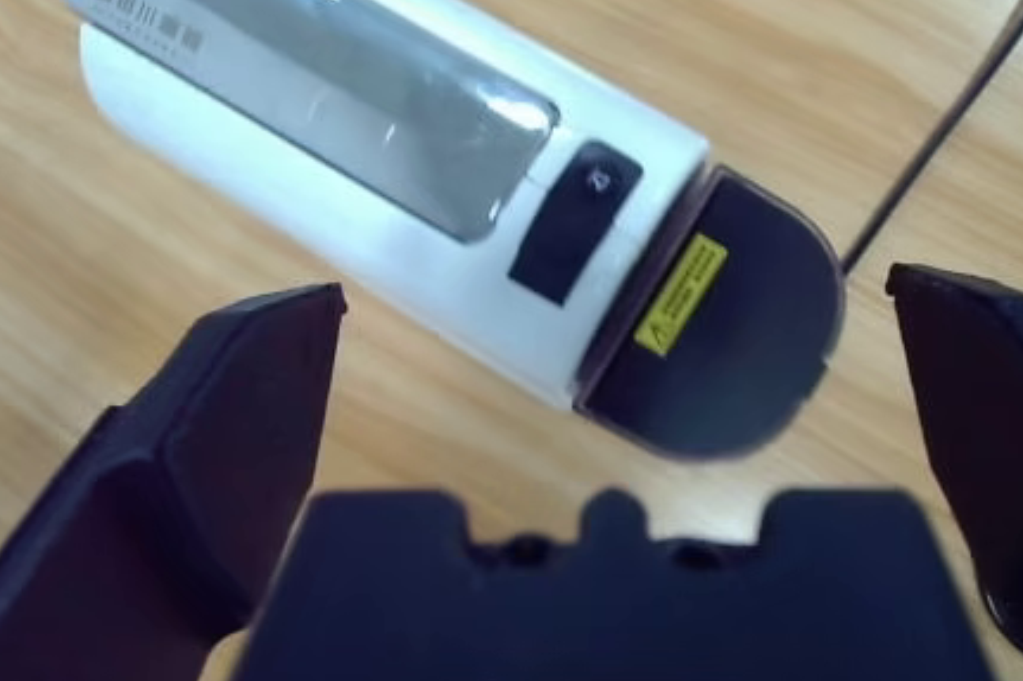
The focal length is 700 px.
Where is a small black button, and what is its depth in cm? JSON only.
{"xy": [573, 219], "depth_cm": 20.4}
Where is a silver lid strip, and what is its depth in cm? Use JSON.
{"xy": [286, 43], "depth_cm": 20.9}
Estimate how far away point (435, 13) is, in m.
0.220
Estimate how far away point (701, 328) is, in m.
0.251
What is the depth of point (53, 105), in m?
0.447
